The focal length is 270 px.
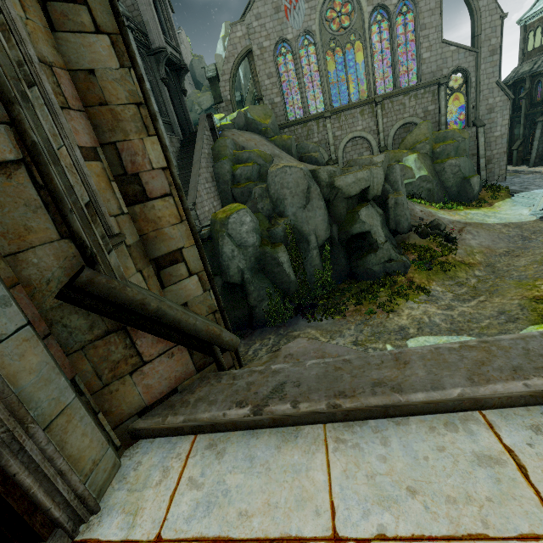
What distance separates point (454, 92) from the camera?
25828 mm

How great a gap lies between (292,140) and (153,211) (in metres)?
23.5

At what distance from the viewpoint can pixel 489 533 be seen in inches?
63.5

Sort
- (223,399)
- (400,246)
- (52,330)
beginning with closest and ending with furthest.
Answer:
(52,330), (223,399), (400,246)

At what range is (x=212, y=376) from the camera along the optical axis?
3.17 metres

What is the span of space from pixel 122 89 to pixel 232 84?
92.8 feet

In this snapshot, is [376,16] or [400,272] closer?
[400,272]

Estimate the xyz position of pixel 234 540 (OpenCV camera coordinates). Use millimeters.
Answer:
(-255, 1862, 1877)

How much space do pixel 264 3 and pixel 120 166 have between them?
30675 mm

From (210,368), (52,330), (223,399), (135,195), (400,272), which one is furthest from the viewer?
(400,272)

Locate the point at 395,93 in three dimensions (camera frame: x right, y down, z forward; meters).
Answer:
(11.80, -16.87, 25.77)

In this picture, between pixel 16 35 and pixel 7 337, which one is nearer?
pixel 7 337

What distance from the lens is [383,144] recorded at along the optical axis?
27438 millimetres

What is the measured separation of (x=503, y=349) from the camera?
8.28 ft

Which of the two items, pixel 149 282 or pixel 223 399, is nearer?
pixel 223 399

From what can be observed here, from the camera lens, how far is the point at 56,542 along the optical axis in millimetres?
2004

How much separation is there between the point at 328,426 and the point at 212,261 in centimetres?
1278

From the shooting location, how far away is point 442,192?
24.5 m

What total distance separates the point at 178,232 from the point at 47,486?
139 inches

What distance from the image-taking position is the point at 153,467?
8.31 feet

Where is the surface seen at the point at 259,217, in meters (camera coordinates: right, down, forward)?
(-0.73, -3.22, 16.20)

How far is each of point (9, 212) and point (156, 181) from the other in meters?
2.56

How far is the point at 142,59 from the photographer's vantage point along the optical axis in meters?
18.8
